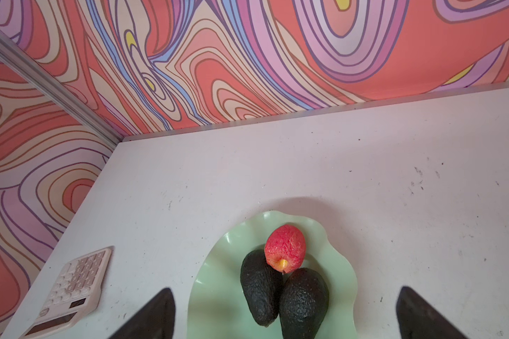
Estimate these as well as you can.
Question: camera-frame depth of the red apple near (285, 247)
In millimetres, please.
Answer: Somewhere near 307 mm.

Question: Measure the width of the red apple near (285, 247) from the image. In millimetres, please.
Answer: About 54 mm across.

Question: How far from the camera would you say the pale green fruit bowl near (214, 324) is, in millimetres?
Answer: Around 327 mm.

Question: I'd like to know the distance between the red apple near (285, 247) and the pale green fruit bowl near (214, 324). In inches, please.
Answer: About 6 in, straight-line.

